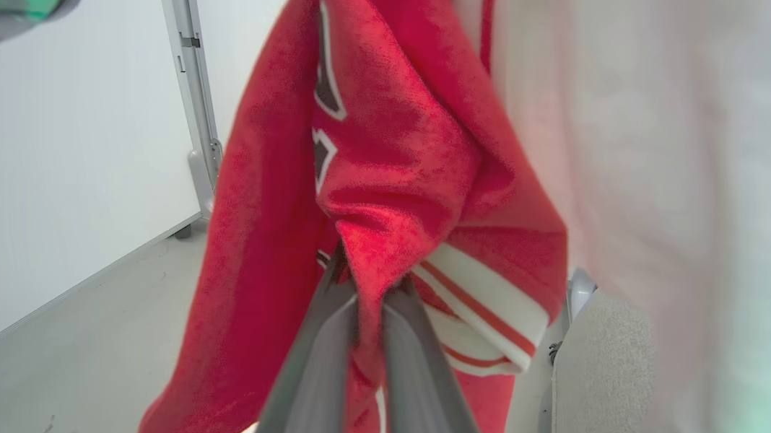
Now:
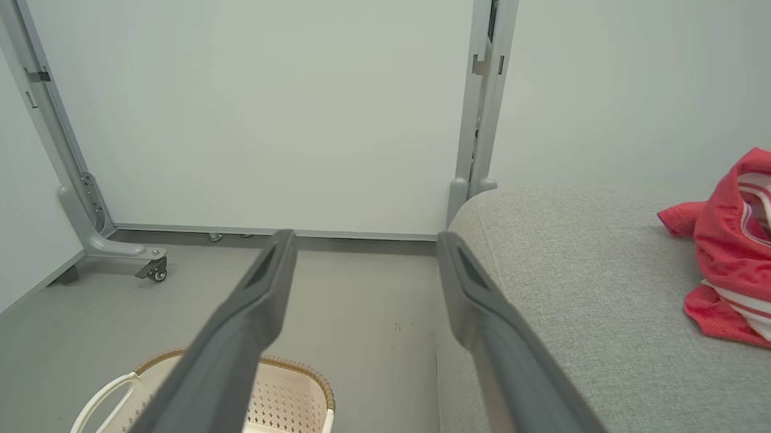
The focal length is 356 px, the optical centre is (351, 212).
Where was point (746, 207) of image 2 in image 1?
out of view
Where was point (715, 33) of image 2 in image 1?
out of view
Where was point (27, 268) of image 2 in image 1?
[151, 220]
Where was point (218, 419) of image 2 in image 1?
on the gripper
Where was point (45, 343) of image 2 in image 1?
[153, 291]
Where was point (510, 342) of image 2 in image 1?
on the gripper
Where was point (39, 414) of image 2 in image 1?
[136, 361]
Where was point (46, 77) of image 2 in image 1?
[197, 43]
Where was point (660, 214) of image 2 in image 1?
out of view
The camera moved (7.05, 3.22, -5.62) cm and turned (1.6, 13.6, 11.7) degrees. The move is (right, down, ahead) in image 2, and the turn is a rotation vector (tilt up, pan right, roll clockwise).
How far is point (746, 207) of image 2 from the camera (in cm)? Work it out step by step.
Match in image 1: out of view, so can't triangulate
Estimated depth ≈ 26.6 cm
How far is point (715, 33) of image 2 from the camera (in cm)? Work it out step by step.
Match in image 1: out of view, so can't triangulate
Estimated depth ≈ 61.2 cm
